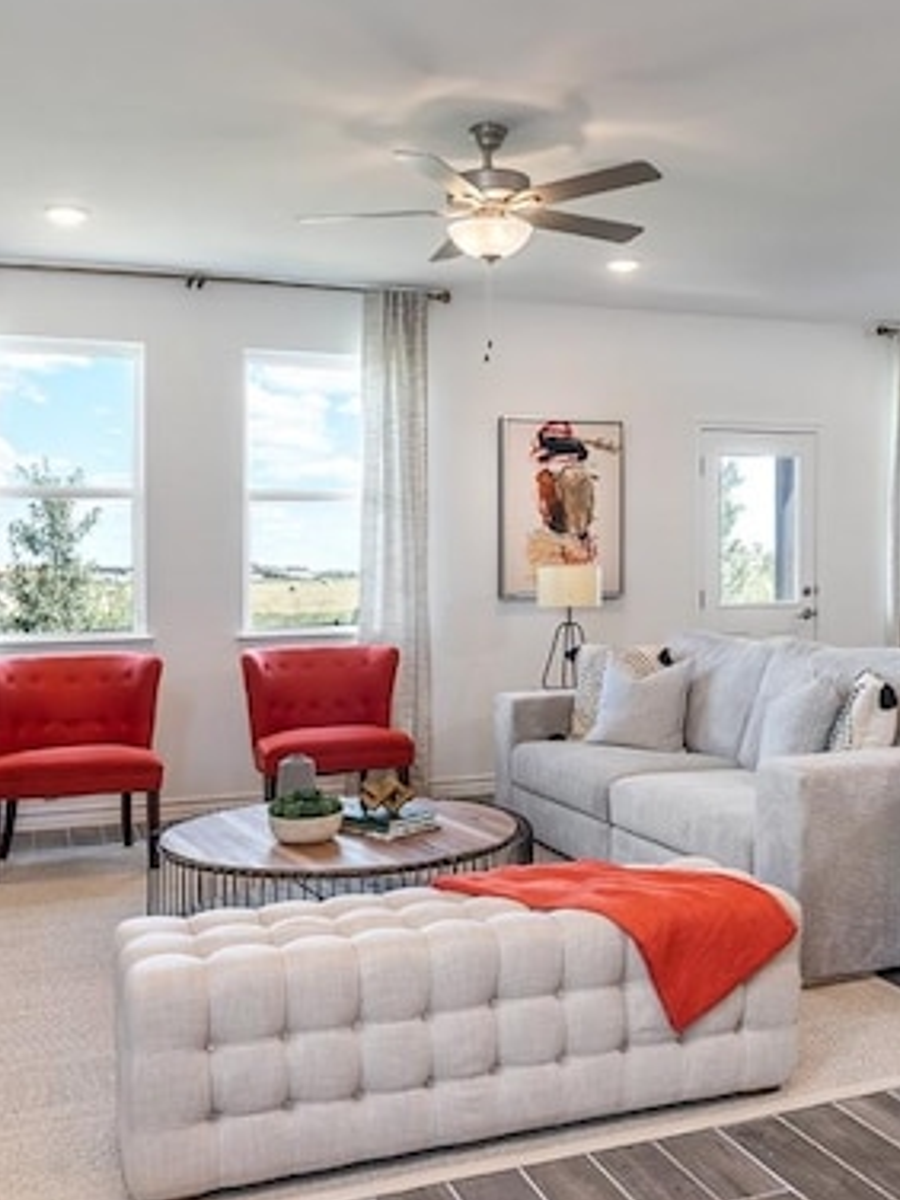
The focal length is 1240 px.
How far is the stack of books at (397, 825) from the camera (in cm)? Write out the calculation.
Edge pixels: (342, 820), (439, 819)
True size: about 30.7 cm
Apparent size = sqrt((439 - 342)^2 + (820 - 819)^2) = 97 px
Depth = focal length * true size / apparent size = 1240 * 30.7 / 97 = 392.5 cm
